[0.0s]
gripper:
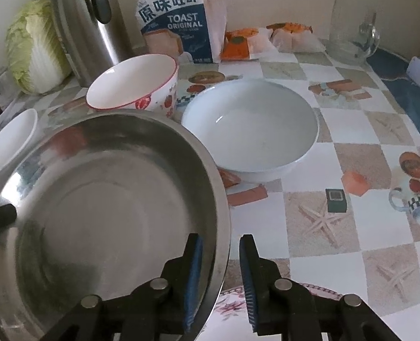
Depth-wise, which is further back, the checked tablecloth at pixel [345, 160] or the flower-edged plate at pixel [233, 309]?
checked tablecloth

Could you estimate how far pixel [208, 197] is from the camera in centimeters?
14.5

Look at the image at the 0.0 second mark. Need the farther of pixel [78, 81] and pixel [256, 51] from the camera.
pixel [78, 81]

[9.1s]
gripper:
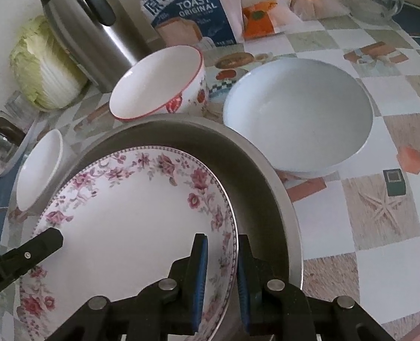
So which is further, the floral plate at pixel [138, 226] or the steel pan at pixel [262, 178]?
floral plate

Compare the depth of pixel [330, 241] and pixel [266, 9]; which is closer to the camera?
pixel [330, 241]

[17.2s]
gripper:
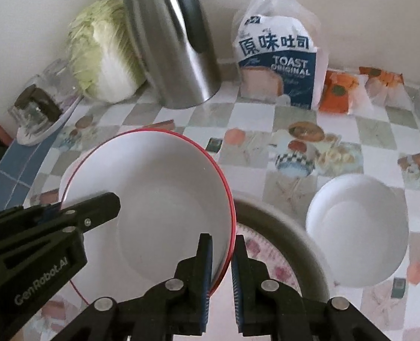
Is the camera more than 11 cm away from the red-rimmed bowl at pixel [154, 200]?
Yes

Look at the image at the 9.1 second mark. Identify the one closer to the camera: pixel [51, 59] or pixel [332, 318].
pixel [332, 318]

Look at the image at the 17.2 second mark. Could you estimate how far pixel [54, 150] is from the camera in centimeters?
41.0

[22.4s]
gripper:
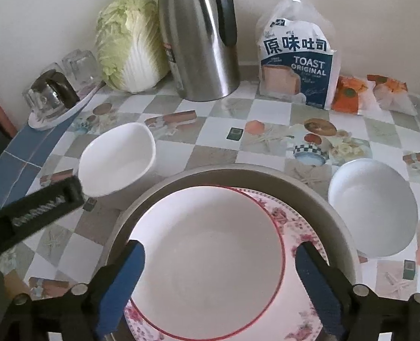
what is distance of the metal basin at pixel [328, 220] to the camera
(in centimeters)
18.3

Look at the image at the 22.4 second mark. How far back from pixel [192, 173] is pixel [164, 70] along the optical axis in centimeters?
20.3

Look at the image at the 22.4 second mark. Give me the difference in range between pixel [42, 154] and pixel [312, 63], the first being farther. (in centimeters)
12.5

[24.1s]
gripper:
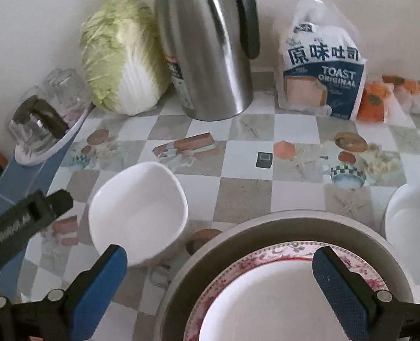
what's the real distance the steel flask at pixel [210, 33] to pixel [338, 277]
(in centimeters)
28.8

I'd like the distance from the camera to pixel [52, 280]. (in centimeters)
25.0

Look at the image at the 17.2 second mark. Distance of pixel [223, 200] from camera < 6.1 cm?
No

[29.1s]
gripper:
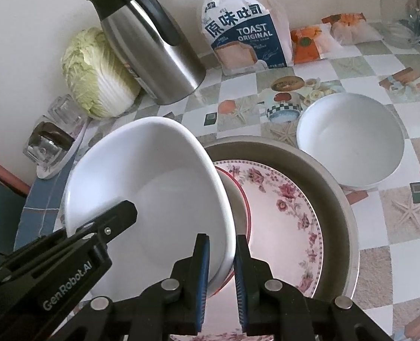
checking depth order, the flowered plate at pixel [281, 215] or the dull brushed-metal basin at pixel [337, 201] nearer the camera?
dull brushed-metal basin

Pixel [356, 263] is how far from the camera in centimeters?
13.3

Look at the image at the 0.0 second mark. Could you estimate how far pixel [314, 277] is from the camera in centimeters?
15.1

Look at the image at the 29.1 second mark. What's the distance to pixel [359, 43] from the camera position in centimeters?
31.0

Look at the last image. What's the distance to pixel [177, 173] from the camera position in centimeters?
15.8

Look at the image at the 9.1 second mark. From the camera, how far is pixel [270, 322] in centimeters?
6.2

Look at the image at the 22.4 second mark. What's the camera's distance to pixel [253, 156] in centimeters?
31.2

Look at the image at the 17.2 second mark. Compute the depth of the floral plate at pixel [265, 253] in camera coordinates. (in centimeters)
18.4

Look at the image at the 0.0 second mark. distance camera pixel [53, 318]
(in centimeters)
12.0

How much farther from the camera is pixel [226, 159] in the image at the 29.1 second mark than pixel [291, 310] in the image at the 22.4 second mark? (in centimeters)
7.5

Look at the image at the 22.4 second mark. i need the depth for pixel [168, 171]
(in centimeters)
32.0

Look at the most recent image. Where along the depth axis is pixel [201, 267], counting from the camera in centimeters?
8.7

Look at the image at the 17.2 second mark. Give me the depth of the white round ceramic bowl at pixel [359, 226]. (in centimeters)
19.9

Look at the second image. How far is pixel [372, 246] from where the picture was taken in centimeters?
13.5

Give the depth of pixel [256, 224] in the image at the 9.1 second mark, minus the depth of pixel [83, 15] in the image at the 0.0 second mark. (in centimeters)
-14.8

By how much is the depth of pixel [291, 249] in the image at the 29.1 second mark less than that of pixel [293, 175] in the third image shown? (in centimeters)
9.4

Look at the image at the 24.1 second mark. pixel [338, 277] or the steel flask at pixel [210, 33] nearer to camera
pixel [338, 277]

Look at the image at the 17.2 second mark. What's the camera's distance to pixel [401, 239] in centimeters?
15.8

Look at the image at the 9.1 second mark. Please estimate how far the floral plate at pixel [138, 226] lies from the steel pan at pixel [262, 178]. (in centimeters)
10.2

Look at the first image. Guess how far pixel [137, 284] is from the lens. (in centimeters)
14.2

